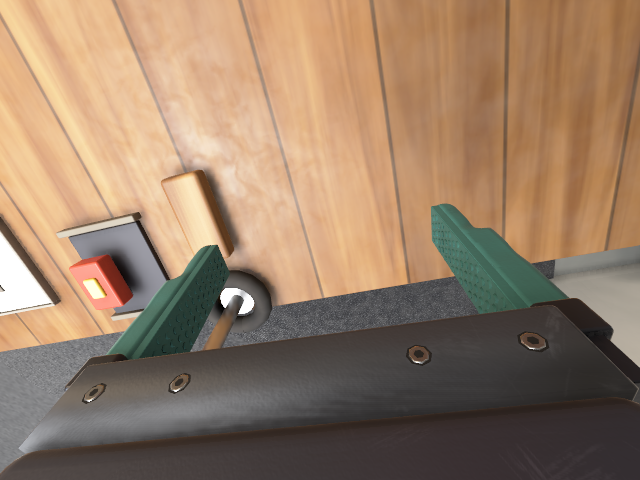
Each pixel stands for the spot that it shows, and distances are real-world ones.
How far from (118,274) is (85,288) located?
0.154 ft

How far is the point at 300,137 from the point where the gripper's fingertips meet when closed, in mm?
262

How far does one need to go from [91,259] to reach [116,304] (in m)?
0.08

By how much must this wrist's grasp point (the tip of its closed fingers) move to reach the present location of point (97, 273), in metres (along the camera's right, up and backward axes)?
(-0.326, -0.048, -0.268)

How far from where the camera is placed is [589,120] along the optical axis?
35.0cm

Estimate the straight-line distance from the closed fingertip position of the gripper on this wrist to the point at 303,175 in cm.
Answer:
26.0

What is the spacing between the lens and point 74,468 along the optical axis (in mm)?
50

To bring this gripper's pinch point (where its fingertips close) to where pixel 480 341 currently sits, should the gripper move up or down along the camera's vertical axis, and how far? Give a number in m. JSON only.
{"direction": "down", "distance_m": 0.018}

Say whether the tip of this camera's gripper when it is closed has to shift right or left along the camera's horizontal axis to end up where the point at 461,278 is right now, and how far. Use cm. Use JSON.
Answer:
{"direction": "right", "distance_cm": 5.5}

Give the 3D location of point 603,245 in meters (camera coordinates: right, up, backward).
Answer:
(0.407, -0.008, -0.415)

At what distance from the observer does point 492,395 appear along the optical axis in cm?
4.7

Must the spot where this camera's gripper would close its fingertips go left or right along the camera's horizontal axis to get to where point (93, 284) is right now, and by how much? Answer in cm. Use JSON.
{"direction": "left", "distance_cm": 33.4}

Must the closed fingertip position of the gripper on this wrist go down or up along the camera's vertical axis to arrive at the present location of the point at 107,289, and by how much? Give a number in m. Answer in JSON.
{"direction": "down", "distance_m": 0.073}

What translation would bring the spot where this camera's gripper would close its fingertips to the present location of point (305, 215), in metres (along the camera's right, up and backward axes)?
(-0.023, 0.037, -0.267)

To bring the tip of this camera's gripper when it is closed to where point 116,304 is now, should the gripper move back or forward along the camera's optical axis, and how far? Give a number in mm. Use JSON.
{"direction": "forward", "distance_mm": 290}

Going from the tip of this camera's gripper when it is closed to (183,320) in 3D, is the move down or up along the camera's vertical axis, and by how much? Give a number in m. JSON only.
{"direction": "down", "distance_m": 0.031}

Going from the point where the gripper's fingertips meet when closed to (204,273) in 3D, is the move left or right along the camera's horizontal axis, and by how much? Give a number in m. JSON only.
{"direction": "left", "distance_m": 0.056}

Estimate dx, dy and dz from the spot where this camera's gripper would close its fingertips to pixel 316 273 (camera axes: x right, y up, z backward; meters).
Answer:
(-0.007, -0.052, -0.307)

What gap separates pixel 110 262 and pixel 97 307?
0.08 meters

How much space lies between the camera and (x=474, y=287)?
101mm
